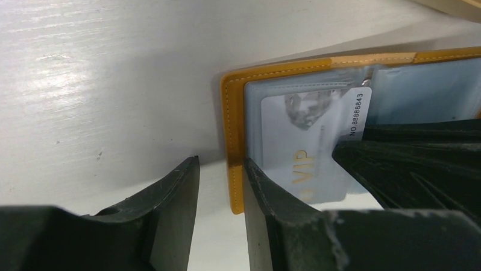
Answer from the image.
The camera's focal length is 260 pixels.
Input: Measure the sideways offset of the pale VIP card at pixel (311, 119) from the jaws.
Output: right: 4.9cm
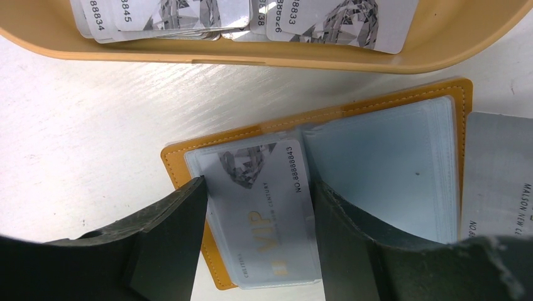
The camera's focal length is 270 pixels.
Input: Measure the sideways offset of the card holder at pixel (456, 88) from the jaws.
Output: right: 9.3cm
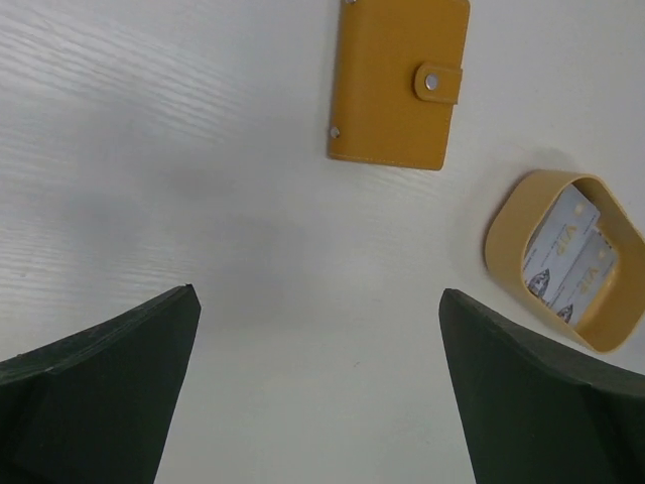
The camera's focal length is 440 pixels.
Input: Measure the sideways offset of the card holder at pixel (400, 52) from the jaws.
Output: right: 4.2cm
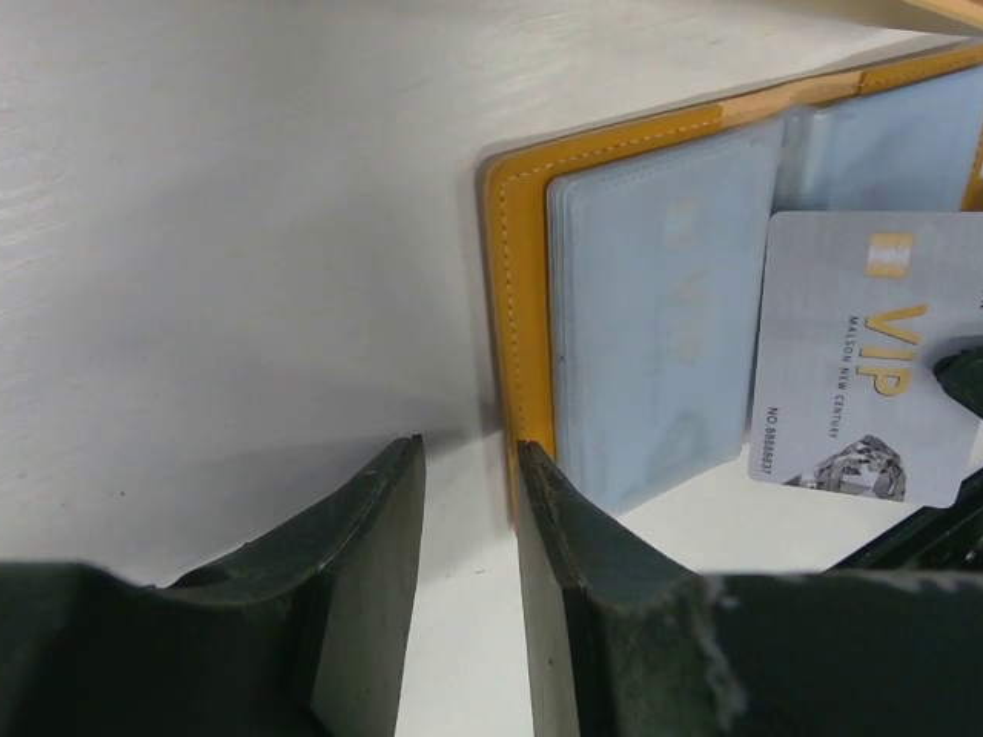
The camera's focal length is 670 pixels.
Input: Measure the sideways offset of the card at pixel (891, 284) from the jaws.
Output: right: 10.0cm
